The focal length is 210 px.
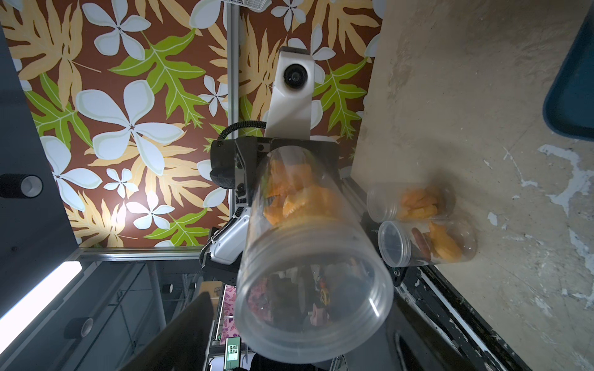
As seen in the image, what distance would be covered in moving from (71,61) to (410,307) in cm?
84.1

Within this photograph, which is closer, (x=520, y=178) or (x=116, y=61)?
(x=520, y=178)

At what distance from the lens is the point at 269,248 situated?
78 millimetres

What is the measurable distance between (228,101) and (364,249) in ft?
2.026

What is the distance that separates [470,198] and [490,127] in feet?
0.323

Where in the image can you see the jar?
(315, 257)

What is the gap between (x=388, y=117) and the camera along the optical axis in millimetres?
531

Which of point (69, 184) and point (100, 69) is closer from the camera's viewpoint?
point (100, 69)

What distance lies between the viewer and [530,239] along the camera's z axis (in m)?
0.248

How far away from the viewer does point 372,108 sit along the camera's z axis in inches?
24.11

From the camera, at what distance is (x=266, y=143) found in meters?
0.210

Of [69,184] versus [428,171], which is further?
[69,184]

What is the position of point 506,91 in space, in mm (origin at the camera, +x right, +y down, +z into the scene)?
(280, -116, 276)

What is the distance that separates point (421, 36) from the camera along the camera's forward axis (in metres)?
0.428

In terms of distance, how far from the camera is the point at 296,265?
7.5 cm

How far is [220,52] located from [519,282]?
2.428 ft

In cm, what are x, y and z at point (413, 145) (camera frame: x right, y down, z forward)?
(25.0, -7.7, 44.2)

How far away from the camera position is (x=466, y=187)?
1.072 ft
